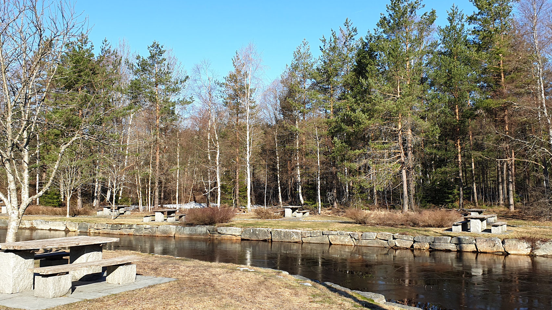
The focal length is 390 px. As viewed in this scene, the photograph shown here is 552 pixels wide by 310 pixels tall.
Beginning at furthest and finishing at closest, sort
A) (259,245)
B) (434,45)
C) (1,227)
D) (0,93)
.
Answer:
(434,45), (1,227), (259,245), (0,93)

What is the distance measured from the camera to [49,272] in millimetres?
5710

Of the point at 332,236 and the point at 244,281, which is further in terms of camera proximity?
the point at 332,236

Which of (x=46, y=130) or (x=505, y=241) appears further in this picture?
(x=505, y=241)

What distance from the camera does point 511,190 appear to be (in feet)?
81.3

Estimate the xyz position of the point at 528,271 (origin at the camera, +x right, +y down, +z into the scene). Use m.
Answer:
(7.28, 3.36, 11.48)

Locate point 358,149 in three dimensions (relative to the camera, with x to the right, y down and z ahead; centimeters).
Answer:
(606, -42, 2891)

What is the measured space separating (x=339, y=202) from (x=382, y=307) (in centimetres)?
2784

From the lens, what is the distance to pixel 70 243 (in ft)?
22.1

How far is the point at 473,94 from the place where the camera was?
28.3m

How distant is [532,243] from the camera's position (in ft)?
46.5

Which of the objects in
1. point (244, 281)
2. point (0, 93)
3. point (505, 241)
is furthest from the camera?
point (505, 241)

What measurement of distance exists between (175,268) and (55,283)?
3.42m

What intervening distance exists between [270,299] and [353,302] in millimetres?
1448

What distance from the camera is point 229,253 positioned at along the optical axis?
14714 millimetres

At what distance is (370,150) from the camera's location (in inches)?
966

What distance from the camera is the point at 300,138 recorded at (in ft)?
111

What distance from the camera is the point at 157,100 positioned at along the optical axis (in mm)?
30462

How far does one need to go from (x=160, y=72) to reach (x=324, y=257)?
75.0ft

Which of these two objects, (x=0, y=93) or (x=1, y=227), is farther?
(x=1, y=227)

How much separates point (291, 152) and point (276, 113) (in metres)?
6.02

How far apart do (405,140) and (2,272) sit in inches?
940

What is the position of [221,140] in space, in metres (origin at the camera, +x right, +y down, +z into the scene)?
(-4.82, -1.31, 34.76)
